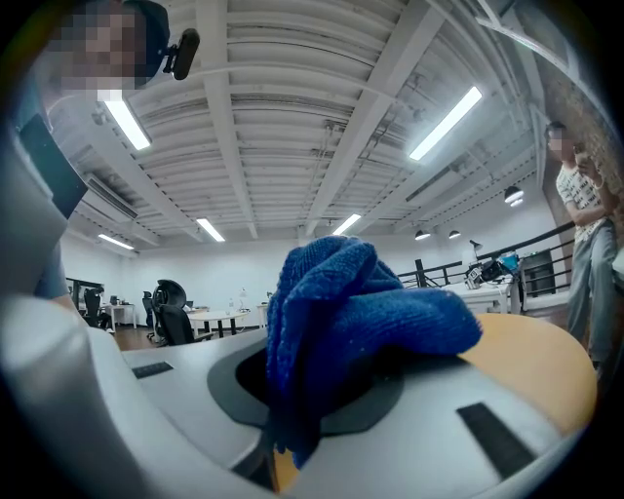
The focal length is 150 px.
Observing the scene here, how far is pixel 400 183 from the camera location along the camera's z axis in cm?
273.9

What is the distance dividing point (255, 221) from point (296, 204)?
1135mm

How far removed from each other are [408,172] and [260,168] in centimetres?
270.3

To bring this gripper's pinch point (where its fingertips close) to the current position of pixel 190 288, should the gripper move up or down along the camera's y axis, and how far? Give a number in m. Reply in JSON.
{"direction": "down", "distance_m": 1.008}

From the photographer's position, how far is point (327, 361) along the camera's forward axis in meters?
0.06

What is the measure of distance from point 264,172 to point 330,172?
1.04 meters

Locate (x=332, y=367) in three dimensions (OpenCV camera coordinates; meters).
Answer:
(0.011, 0.061, 0.062)

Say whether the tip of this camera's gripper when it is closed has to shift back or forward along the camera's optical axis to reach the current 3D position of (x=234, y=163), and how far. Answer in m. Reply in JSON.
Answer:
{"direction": "forward", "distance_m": 1.559}

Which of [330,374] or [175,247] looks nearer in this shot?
[330,374]

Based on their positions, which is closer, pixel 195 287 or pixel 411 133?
pixel 411 133

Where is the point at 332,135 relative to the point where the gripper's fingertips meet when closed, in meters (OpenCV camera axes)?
(0.286, -1.526, 1.551)

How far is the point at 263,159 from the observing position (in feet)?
6.18

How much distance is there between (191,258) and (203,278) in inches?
24.97

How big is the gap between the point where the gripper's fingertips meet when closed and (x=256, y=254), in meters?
3.89

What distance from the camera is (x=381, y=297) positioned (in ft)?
0.23

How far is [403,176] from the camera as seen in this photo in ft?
8.27

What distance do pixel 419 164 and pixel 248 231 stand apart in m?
4.23

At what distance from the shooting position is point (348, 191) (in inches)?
114.83

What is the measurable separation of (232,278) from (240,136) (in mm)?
3121

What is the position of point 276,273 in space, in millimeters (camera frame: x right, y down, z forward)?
(-915, 665, 3724)

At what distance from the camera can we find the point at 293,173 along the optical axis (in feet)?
7.38

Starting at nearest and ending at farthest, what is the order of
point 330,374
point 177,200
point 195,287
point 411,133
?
point 330,374, point 411,133, point 177,200, point 195,287

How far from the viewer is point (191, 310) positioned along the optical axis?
7.366 feet

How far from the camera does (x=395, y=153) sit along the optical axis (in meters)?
1.97

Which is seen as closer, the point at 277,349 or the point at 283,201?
the point at 277,349

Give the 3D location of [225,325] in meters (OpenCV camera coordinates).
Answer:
(-2.124, 1.912, 3.095)

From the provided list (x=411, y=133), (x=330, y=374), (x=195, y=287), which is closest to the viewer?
(x=330, y=374)
